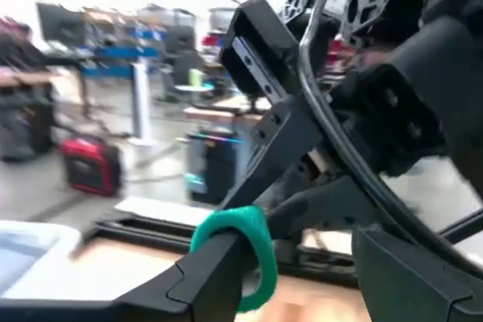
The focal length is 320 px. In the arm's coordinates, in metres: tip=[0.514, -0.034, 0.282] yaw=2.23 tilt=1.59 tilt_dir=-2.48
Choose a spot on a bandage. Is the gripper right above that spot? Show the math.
Bandage: pixel (253, 261)
Spot straight below the gripper: below the image
Offset right in the image ≈ -0.013 m
Offset up in the image ≈ -0.010 m, ignoring height (the point only appears above the landing spot because of the viewpoint)
Image right, in the arm's axes = (cos(yaw), sin(yaw)) = (cos(2.23), sin(2.23)) = (-0.612, 0.790)
Image up, in the arm's axes = (-sin(yaw), cos(yaw)) = (-0.790, -0.612)
Move = offset right × image right + offset up × image up = -0.013 × (-0.612, 0.790) + (-0.010) × (-0.790, -0.612) = (0.016, -0.004) m
Target = tip + move = (0.514, -0.034) + (0.016, -0.004) = (0.530, -0.038) m
Distance to move = √(0.016² + (-0.004)²) = 0.016 m
Lined up (within 0.02 m)? 0.016 < 0.02, so yes
